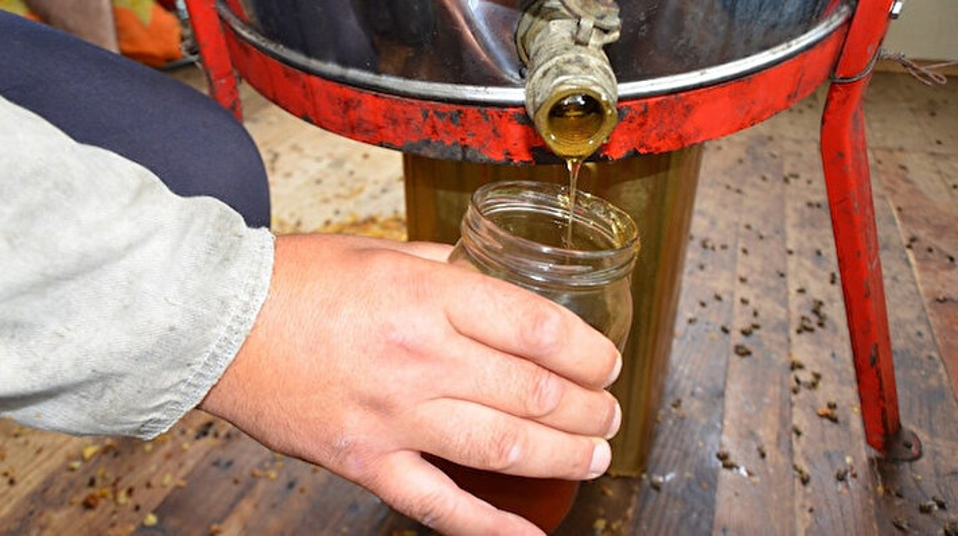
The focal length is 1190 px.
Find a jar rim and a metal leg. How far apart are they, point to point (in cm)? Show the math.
Jar rim: at (546, 253), depth ≈ 53.7 cm
Metal leg: at (860, 260), depth ≈ 84.7 cm
Offset in the image plane ≈ 24.0 cm
Depth offset = 84.7 - 53.7 = 31.0 cm
Distance = √(offset in the image plane² + depth offset²) = √(24.0² + 31.0²) = 39.2 cm
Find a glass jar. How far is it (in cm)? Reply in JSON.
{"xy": [552, 274], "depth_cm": 54.2}
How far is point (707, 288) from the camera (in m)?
1.159
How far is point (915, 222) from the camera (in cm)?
124.7
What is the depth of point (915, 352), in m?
1.052
